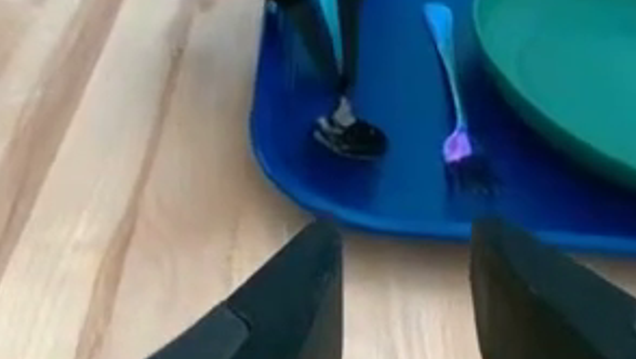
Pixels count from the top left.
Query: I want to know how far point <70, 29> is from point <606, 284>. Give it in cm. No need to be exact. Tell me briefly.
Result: approx 39 cm
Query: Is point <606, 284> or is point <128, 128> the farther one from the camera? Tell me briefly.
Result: It would be point <128, 128>.
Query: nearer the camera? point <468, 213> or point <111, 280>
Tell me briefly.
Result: Point <111, 280> is nearer.
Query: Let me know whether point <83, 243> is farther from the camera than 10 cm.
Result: Yes.
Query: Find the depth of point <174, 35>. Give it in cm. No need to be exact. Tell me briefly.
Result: 42 cm.
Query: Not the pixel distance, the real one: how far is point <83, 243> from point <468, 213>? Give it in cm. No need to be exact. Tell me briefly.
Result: Somewhere around 18 cm.
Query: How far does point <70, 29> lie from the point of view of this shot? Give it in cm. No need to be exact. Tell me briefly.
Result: 41 cm, roughly.
